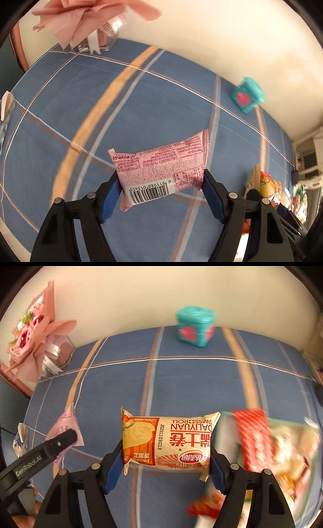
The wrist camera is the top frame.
- Is point (184, 225) more distant from the camera than 300 mm? Reply YES or NO.
- NO
- Which one is less deep in the scene, the pink snack pack at pixel (161, 171) or the blue checked tablecloth at pixel (141, 100)? Reply in plain English.
- It looks like the pink snack pack is nearer.
- How far is point (142, 134) from where the picture was taken? Reply in plain English.
- The camera is 209 mm from point (142, 134).
